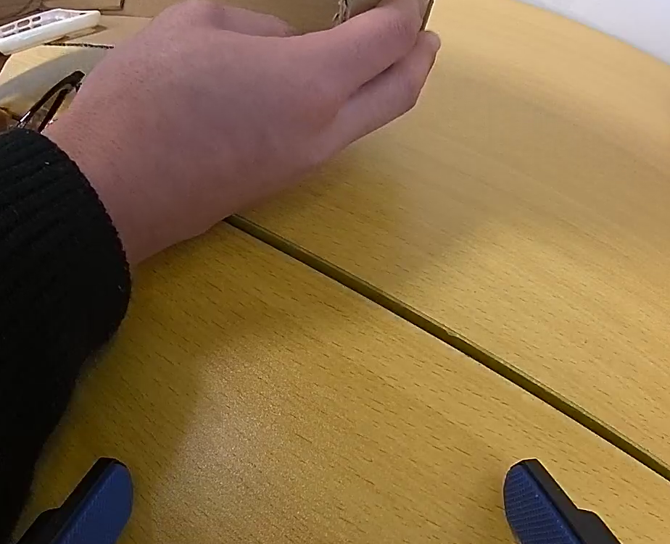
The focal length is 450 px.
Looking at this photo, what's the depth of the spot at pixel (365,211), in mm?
198 mm
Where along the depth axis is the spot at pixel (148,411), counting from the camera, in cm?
13.3 cm
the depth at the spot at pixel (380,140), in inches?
9.6 in
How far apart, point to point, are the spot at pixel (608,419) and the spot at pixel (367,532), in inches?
3.8 in
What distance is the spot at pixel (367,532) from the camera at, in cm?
11.0 cm
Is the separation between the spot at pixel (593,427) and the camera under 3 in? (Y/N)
N
